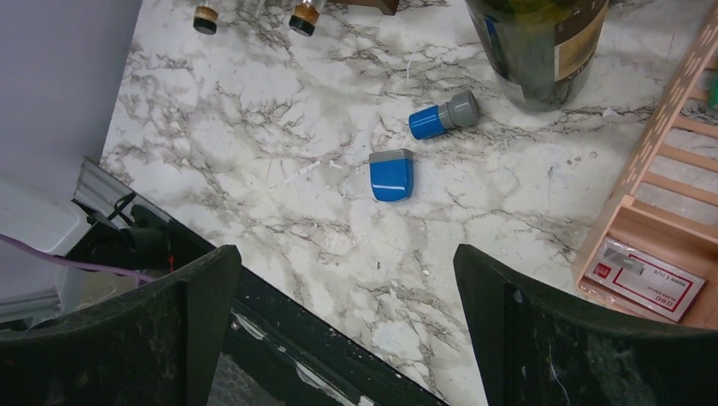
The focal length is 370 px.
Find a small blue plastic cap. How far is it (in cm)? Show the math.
Location: (425, 124)
Edge pixels: (409, 129), (438, 119)
Apparent size = sqrt((438 - 409)^2 + (129 - 119)^2) = 31 px
Real size: about 2.9 cm
Distance = focal length * real size / apparent size = 370 * 2.9 / 31 = 34.6 cm
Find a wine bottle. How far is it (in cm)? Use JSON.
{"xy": [539, 34], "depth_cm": 19.1}
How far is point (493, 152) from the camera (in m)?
0.354
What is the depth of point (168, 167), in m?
0.581
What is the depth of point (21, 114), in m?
0.593
